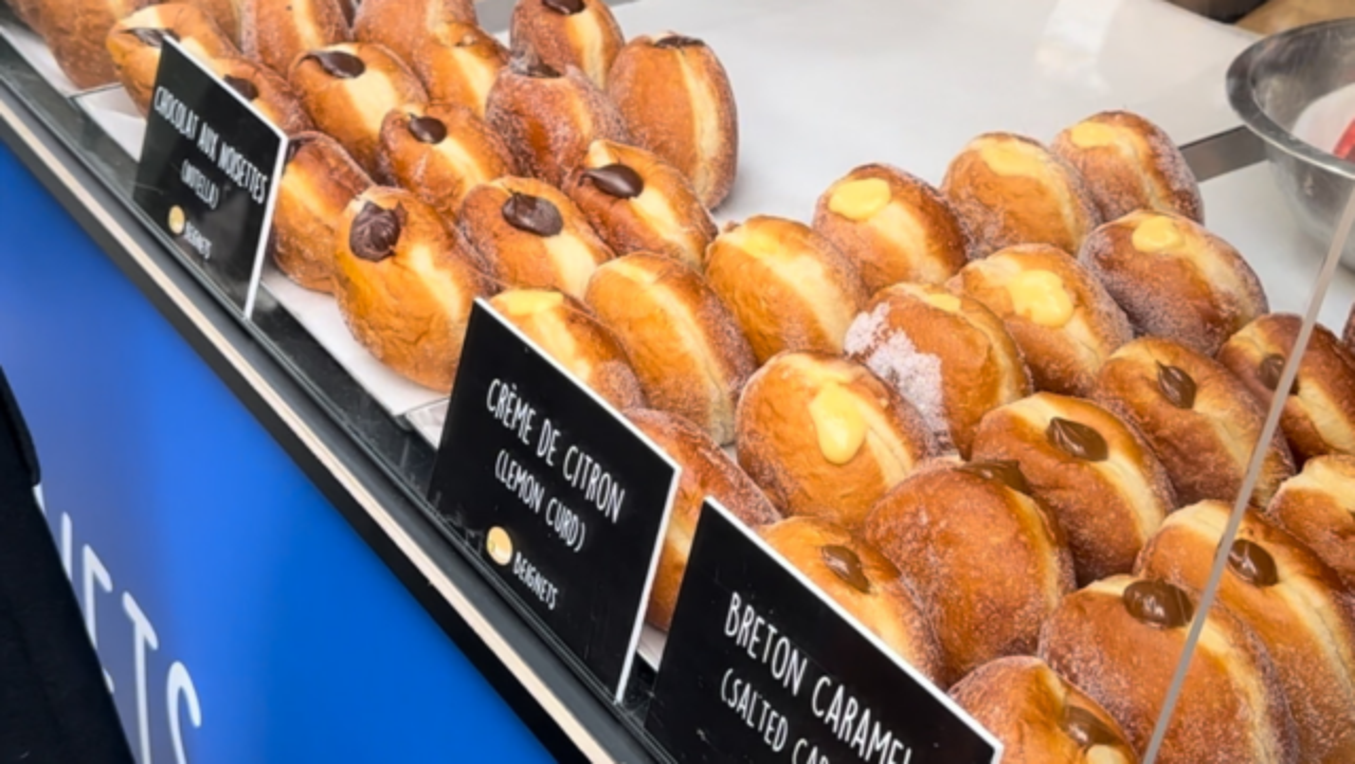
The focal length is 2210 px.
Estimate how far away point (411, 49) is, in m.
1.27
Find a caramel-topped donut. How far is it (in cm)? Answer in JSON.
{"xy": [974, 557], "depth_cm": 87.2}
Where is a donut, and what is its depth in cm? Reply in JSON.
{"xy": [691, 498], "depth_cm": 93.2}
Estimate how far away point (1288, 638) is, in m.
0.83
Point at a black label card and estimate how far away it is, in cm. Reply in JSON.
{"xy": [555, 496], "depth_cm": 94.4}
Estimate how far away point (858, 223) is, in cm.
106.7
